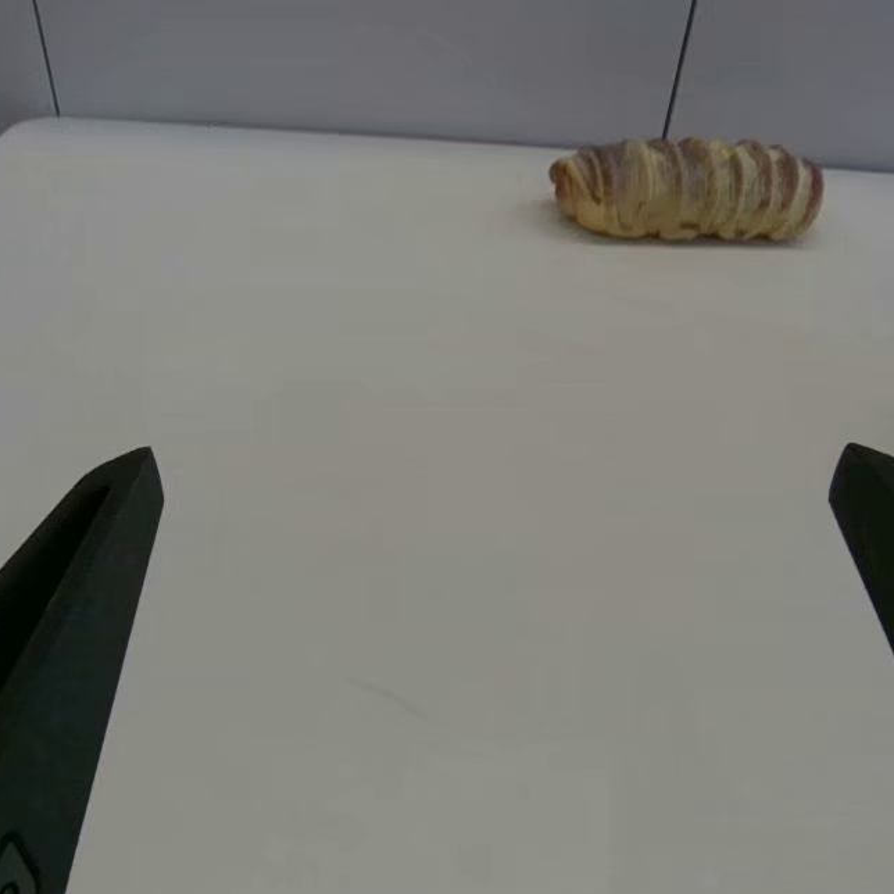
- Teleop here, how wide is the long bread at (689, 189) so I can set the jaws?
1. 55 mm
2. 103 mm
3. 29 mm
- 1. 55 mm
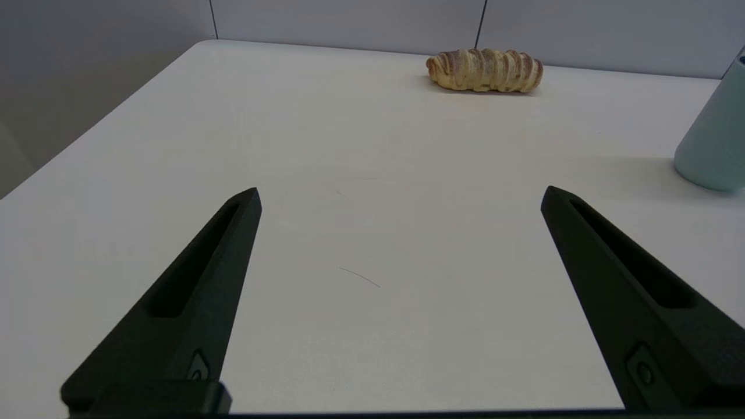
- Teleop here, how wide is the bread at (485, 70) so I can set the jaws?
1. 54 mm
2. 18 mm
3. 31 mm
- 1. 54 mm
